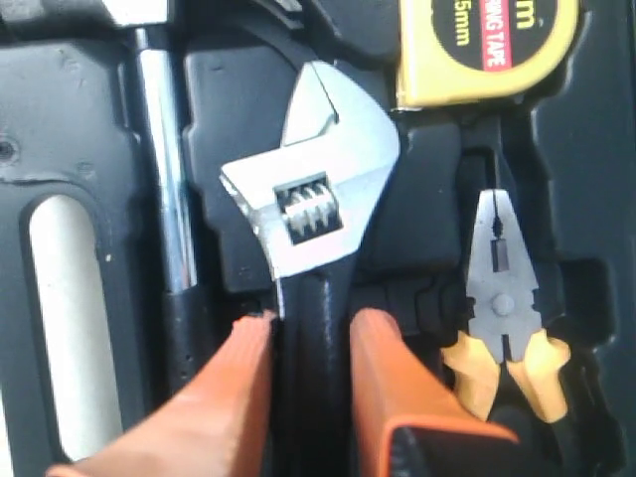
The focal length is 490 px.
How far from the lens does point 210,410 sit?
7.4 cm

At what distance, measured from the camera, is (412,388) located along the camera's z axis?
0.270 ft

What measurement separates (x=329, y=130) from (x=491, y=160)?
0.070 m

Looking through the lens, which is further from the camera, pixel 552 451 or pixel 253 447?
pixel 552 451

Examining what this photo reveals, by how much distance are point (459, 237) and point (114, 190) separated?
11.6cm

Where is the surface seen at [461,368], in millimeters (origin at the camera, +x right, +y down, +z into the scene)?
(51, 53, 174)

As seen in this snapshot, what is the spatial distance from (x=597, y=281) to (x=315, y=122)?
11.3 cm

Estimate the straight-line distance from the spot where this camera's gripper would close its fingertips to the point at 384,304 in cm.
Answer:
6.4

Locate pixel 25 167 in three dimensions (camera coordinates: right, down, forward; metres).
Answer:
(-0.092, -0.016, 0.156)

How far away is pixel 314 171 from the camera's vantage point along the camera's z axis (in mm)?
136

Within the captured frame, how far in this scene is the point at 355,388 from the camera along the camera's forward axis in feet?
0.364

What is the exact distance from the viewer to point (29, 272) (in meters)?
0.161

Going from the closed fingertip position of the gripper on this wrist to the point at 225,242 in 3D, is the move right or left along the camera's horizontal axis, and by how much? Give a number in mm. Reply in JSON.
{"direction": "left", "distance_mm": 30}

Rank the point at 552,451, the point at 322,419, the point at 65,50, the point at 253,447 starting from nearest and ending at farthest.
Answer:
the point at 253,447
the point at 322,419
the point at 65,50
the point at 552,451

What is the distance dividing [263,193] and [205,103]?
0.160 ft

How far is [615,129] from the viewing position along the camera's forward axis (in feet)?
0.534

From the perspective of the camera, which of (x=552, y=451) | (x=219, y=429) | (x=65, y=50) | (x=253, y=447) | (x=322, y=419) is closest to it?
(x=219, y=429)

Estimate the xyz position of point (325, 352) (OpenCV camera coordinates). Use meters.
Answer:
(0.002, 0.032, 0.118)

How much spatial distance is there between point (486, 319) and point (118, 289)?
0.127m

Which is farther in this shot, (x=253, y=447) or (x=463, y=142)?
(x=463, y=142)

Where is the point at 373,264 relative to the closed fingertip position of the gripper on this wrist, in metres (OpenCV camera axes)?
(0.020, -0.016, 0.044)

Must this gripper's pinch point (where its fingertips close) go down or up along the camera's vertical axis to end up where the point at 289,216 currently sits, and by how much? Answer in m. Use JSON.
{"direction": "up", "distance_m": 0.032}

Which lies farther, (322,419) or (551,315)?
(551,315)

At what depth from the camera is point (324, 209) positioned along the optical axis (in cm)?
13.3

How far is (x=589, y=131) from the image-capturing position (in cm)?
16.2

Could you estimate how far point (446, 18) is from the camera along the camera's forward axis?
0.506 feet

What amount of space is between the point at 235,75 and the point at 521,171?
10.4 cm
